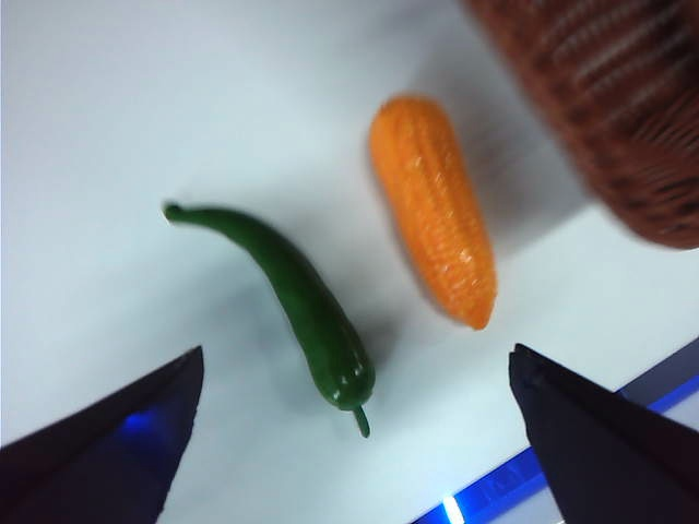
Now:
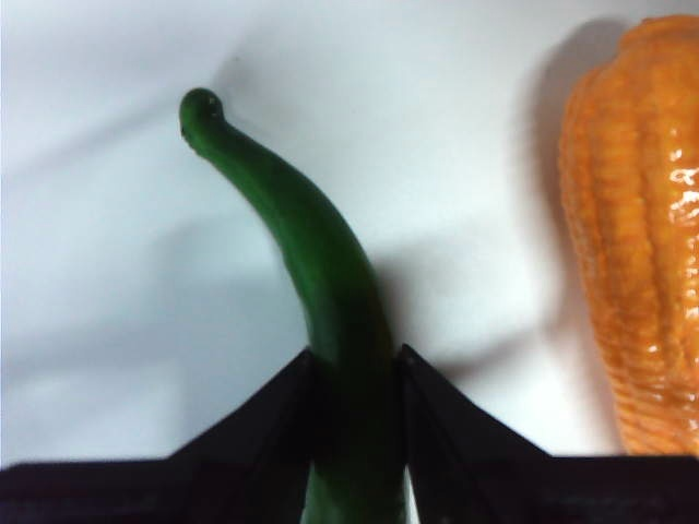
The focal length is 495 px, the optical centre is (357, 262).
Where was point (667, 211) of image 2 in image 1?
[405, 166]
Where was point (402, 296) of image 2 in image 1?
[328, 237]
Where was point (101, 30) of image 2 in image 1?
[195, 141]
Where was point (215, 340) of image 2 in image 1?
[243, 263]
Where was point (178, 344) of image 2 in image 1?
[226, 266]
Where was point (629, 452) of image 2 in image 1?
[430, 286]
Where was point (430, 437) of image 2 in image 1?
on the gripper
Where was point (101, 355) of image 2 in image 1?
[193, 273]
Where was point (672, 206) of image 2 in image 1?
[406, 164]
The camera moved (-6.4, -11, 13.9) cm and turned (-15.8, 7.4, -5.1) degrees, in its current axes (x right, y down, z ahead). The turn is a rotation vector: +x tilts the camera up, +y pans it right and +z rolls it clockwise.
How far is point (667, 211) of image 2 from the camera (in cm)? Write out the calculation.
In image 1: (405, 166)
Lens distortion: small
Without the rotation = (405, 166) rotated by (15.8, -7.4, 5.1) degrees = (358, 16)
Disparity in x = 358 - 667 = -309 px
Pixels from centre = 358 - 357 = 1 px
Depth = (focal length * move right - pixels from centre * move ahead) / disparity = (495 * (-6.4) - 1 * 13.9) / (-309) = (-3168 - 13.9) / (-309) = -3181.9 / (-309) = 10.3 cm
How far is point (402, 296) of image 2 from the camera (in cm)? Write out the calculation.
In image 1: (328, 237)
Lens distortion: small
Without the rotation = (328, 237) rotated by (15.8, -7.4, 5.1) degrees = (268, 87)
Disparity in y = 87 - 296 = -209 px
Pixels from centre = 87 - 262 = -175 px
Depth = (focal length * move down - pixels from centre * move ahead) / disparity = (495 * (-11) - (-175) * 13.9) / (-209) = (-5445 - (-2432.5)) / (-209) = -3012.5 / (-209) = 14.4 cm
